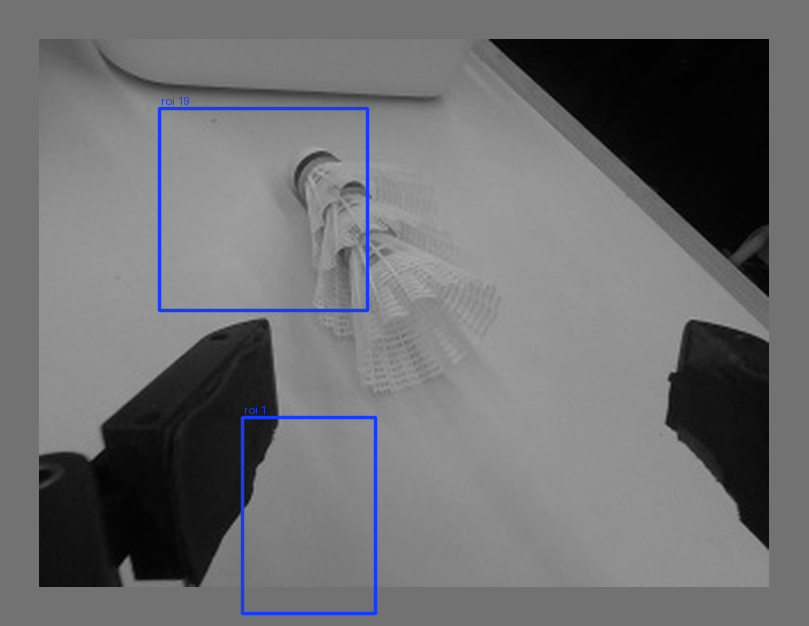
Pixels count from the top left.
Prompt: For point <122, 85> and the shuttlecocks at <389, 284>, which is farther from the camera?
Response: point <122, 85>

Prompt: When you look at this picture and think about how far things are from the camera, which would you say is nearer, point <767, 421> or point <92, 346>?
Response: point <767, 421>

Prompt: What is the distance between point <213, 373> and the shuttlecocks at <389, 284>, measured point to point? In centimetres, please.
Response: approx. 11.2 centimetres

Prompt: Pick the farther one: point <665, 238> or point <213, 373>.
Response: point <665, 238>

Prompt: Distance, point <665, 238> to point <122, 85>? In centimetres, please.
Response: approx. 37.9 centimetres

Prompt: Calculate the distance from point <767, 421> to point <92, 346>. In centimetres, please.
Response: approx. 19.8 centimetres

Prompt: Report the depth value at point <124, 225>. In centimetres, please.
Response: approx. 21.7 centimetres

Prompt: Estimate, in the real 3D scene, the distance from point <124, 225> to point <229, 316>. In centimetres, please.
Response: approx. 6.2 centimetres

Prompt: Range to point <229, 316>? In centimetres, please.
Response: approx. 20.7 centimetres

